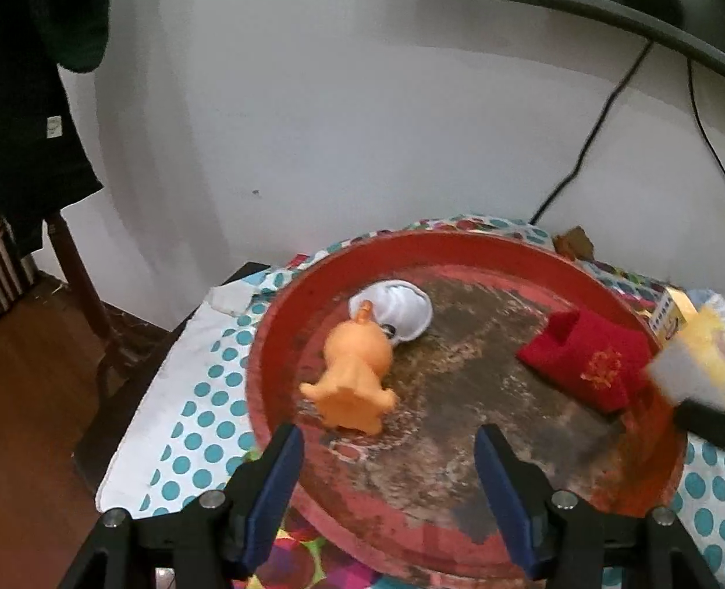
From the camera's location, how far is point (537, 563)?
53 mm

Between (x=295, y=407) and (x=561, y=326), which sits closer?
(x=295, y=407)

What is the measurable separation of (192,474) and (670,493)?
433mm

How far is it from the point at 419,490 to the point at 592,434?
0.13 m

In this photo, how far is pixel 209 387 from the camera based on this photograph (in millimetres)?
430

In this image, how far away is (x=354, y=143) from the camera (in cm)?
47.9

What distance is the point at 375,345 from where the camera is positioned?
219 millimetres

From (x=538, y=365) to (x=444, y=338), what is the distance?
0.263 feet

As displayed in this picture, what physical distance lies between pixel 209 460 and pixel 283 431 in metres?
0.31

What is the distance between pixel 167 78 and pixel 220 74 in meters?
0.15

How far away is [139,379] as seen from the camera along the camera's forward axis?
44.4cm

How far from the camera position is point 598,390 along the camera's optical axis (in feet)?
0.68

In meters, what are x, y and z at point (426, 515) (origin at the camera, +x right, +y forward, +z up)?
(0.035, 0.172, -0.124)

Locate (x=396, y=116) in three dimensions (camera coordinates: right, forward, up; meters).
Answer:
(0.041, 0.434, 0.238)

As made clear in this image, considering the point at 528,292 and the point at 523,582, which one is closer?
the point at 523,582

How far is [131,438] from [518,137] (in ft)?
2.01

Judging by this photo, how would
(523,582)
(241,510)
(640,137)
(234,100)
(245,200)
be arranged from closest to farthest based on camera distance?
(241,510), (523,582), (640,137), (234,100), (245,200)

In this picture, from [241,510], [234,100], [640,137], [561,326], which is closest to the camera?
[241,510]

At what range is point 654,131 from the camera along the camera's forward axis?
28.8 cm

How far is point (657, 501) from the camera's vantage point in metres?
0.12

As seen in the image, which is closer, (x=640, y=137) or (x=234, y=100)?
(x=640, y=137)

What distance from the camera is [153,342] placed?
0.98 metres

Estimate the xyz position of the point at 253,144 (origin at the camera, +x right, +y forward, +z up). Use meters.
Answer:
(-0.182, 0.541, 0.251)
